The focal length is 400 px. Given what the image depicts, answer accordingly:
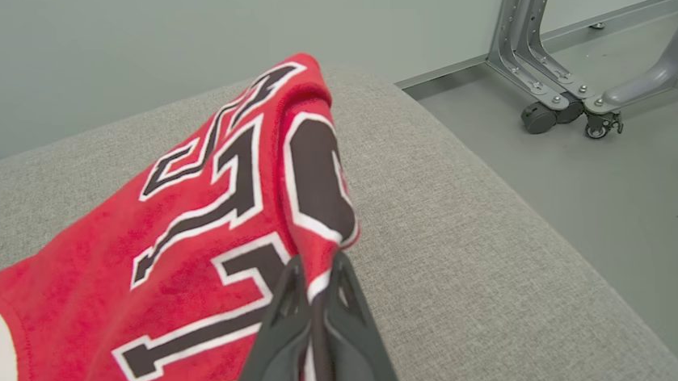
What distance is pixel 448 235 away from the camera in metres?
0.223

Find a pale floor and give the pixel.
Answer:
[667,211]

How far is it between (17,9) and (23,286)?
48.2 cm

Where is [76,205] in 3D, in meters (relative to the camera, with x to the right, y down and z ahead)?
(-0.161, 0.009, 0.230)

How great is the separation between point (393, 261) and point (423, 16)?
70.1 centimetres

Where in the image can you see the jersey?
(99,326)

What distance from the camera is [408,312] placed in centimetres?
19.3

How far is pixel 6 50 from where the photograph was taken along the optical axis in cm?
47.6

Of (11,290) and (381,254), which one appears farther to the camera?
(381,254)

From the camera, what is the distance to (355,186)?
0.248 m

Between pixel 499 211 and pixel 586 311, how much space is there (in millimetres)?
66

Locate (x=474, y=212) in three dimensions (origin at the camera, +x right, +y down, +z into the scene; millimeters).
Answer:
(77, 13, 234)

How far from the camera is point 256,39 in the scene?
2.129 feet

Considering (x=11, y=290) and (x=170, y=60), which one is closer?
(x=11, y=290)

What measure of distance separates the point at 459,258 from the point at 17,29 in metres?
0.588

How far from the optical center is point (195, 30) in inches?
23.18

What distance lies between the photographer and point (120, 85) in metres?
0.585

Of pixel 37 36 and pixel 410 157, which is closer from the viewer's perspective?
pixel 410 157

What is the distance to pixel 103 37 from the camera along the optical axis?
1.731 feet
